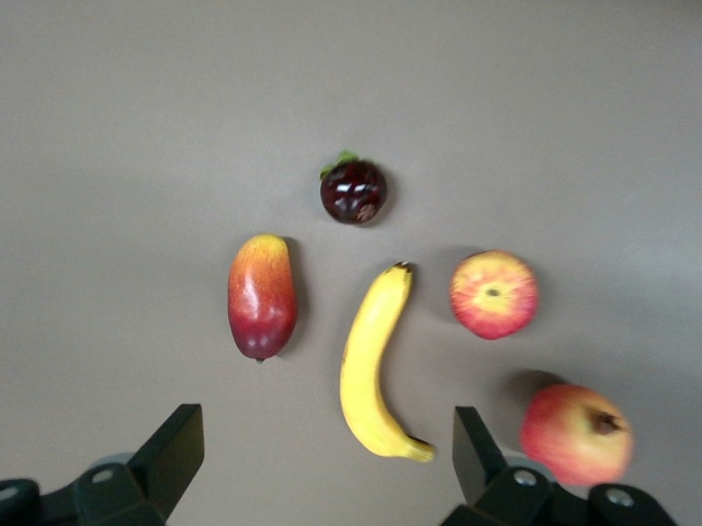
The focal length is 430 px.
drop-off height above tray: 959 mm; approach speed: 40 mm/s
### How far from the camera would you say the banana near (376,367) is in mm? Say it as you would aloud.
Three hundred ninety-four millimetres

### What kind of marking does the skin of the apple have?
The apple has red streaks blending into yellow skin.

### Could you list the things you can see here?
I can see a mango, a banana, an apple, a pomegranate, a dark purple round fruit with a green top, and two black gripper fingers on a grey surface.

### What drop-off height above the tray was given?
The drop-off height above the tray is 959 mm.

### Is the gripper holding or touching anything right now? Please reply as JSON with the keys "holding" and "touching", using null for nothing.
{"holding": null, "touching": null}

